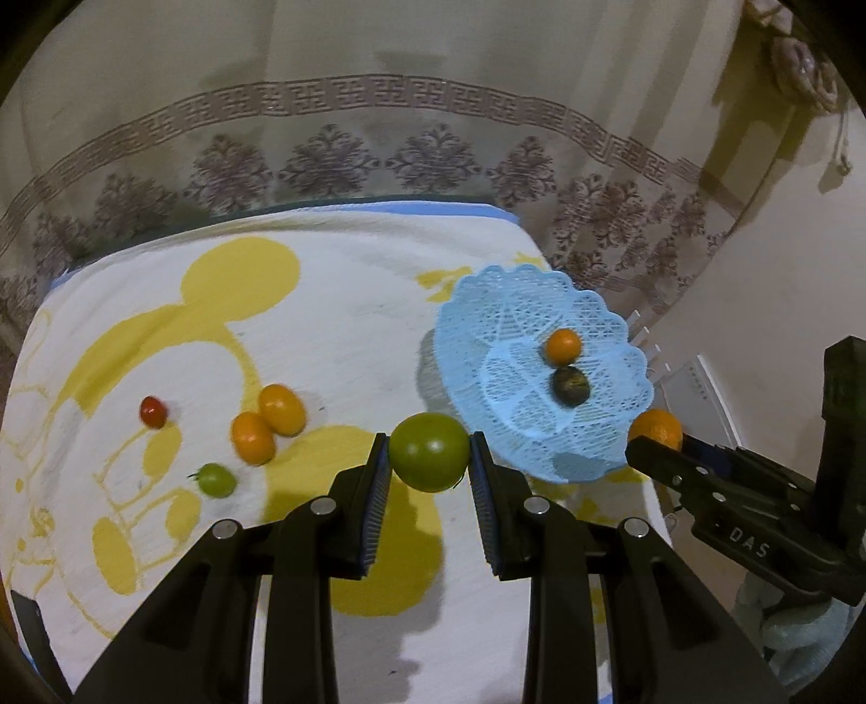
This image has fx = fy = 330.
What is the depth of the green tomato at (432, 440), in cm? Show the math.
Real size ≈ 2.8 cm
Edge pixels: (416, 489), (441, 414)
Size in pixels = √((441 − 416)² + (489 − 414)²) = 79 px
Depth = focal length × real size ÷ size in pixels = 330 × 2.8 ÷ 79 = 11.7 cm
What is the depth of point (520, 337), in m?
0.34
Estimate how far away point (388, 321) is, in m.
0.32
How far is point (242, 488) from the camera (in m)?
0.22
